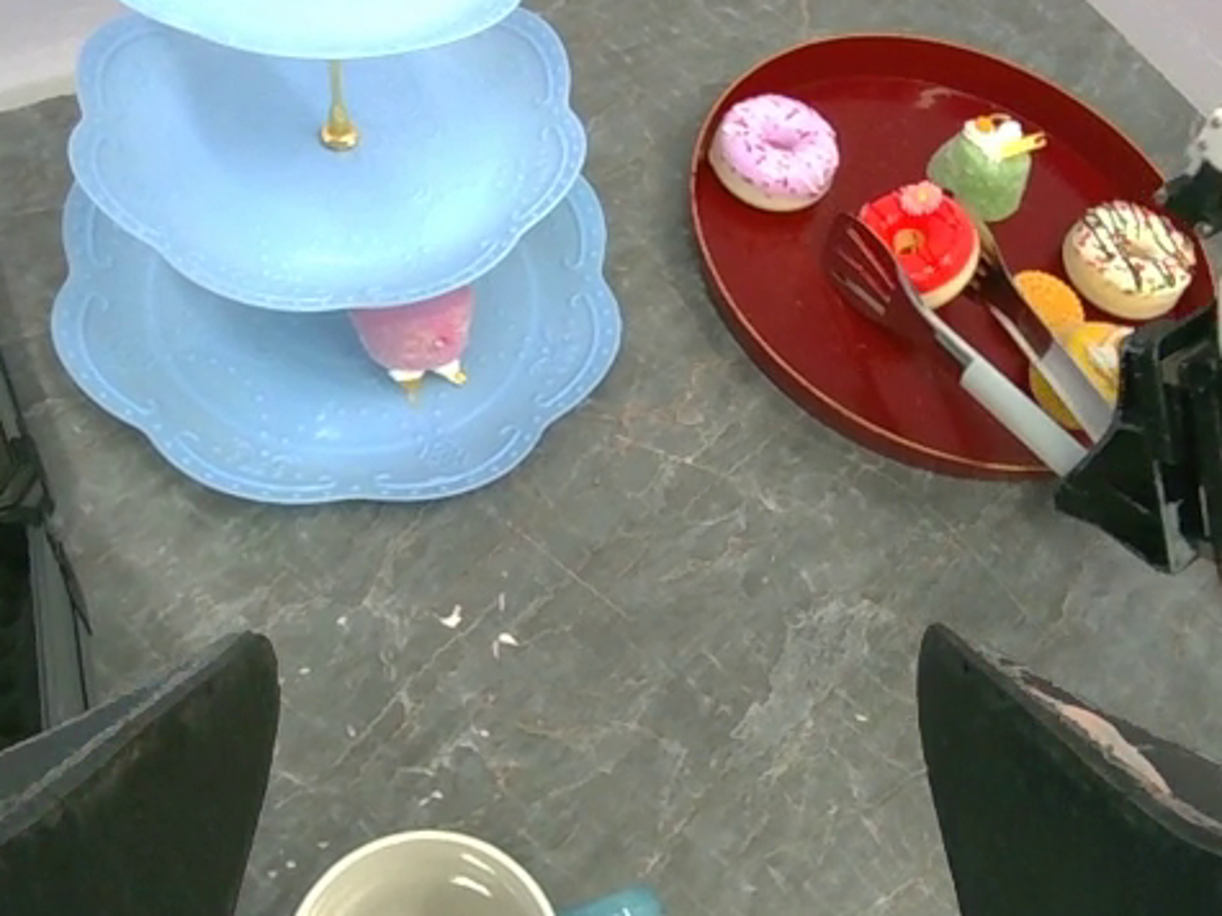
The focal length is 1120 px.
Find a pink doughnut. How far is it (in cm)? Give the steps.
Position in the image: (775, 150)
Edges: (716, 133), (833, 172)
Apparent size = √((833 − 716)² + (172 − 133)²) = 123 px
Real size ≈ 6.6 cm
Depth = focal length × real size / apparent size = 1120 × 6.6 / 123 = 60.1 cm
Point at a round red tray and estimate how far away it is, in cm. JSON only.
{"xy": [896, 88], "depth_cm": 67.4}
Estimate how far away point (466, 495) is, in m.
0.506
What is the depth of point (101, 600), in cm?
45.6
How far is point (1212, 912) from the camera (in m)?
0.078
